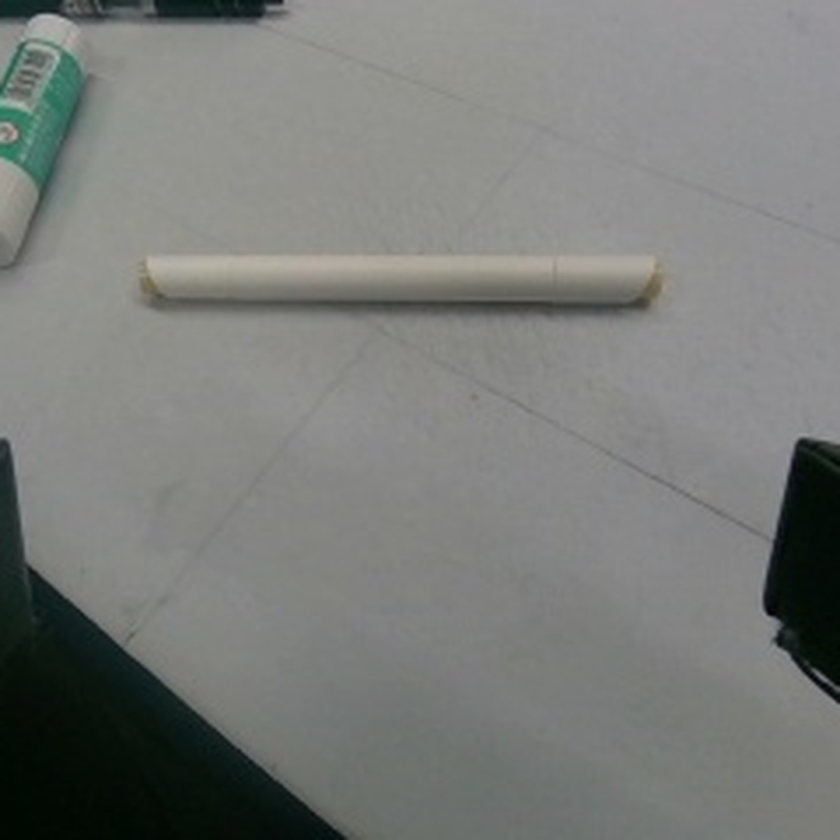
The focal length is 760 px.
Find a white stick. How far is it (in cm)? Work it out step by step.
Location: (400, 278)
Endpoints: (141, 281), (659, 281)
Apparent size = 659 - 141 = 518 px
True size ~ 14.5 cm
Distance from the camera = focal length * true size / apparent size = 760 * 14.5 / 518 = 21.3 cm
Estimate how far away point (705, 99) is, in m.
0.242
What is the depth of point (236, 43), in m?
0.287
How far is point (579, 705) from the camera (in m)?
0.165
